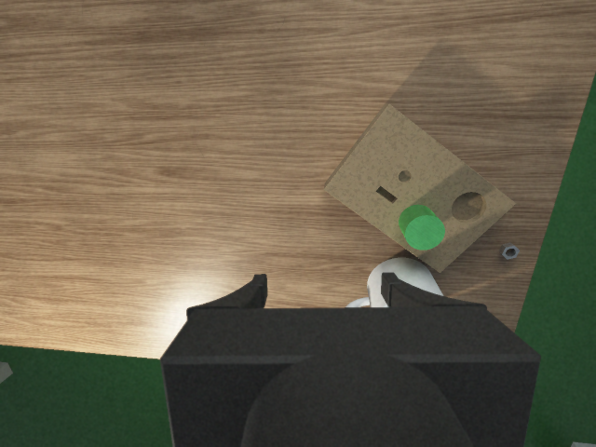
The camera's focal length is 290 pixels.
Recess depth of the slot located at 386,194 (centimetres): 0.6cm
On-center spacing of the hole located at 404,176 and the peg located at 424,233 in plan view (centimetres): 5.1cm
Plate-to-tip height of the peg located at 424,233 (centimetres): 3.3cm
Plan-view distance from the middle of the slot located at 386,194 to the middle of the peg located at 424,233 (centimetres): 4.4cm
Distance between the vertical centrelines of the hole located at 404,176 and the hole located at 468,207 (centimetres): 7.5cm
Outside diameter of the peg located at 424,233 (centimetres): 3.7cm
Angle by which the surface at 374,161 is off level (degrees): 0 degrees
